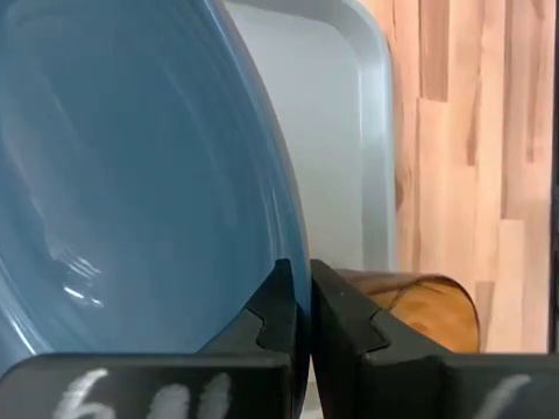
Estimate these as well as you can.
Q1. At what distance from the camera does the spot at [323, 298] appear, in centimetres? Roughly is fine. Answer in JSON.
A1. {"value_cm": 8}

Q2. Camera-to-spot at [79, 137] range, in centimetres? Roughly is fine. Answer in JSON.
A2. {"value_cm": 13}

Q3. Find the depth of the spot at [80, 304]. Answer in centimetres. Roughly is fine. Answer in JSON.
A3. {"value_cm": 15}

